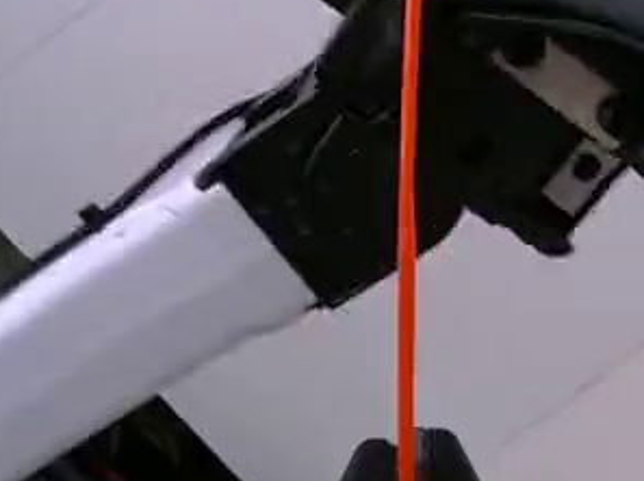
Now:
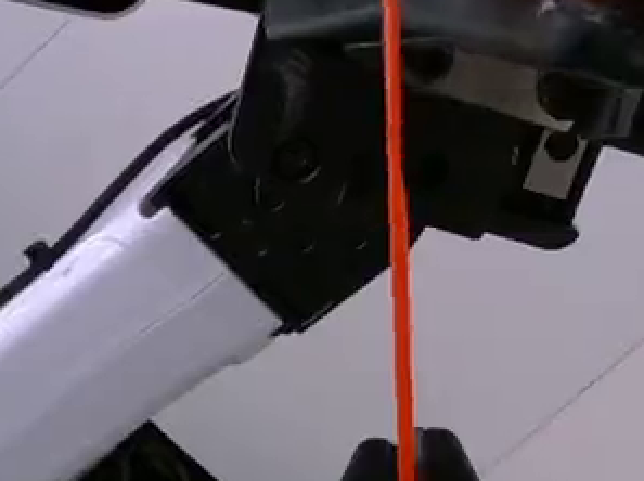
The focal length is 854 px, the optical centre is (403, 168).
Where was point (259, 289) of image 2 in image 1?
[297, 265]
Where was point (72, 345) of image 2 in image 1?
[118, 307]
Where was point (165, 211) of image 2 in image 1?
[219, 185]
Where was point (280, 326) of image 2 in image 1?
[314, 301]
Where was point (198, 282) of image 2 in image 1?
[243, 258]
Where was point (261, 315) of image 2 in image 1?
[297, 290]
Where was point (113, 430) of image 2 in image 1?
[145, 386]
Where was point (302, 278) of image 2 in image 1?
[338, 259]
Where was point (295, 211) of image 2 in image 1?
[342, 200]
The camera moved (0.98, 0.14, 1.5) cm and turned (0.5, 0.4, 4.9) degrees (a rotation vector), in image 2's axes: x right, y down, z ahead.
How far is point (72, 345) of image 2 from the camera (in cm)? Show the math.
Match in image 1: (118, 307)
Lens distortion: small
Without the rotation = (118, 307) rotated by (-0.5, -0.4, -4.9) degrees = (124, 339)
Disparity in x = 124 − 72 = 52 px
Pixels from centre = 124 − 403 = -279 px
Depth = (focal length × move right − pixels from centre × move ahead) ÷ disparity = (854 × 0.98 − (-279) × 1.5) ÷ 52 = (836.92 − (-418.5)) ÷ 52 = 1255.42 ÷ 52 = 24.1 cm
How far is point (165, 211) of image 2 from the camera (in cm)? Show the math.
Match in image 1: (219, 185)
Lens distortion: small
Without the rotation = (219, 185) rotated by (-0.5, -0.4, -4.9) degrees = (215, 208)
Disparity in x = 215 − 165 = 50 px
Pixels from centre = 215 − 403 = -188 px
Depth = (focal length × move right − pixels from centre × move ahead) ÷ disparity = (854 × 0.98 − (-188) × 1.5) ÷ 50 = (836.92 − (-282)) ÷ 50 = 1118.92 ÷ 50 = 22.4 cm
